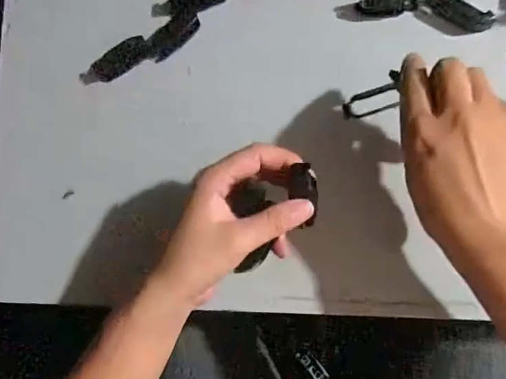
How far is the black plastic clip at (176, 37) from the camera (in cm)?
40.1
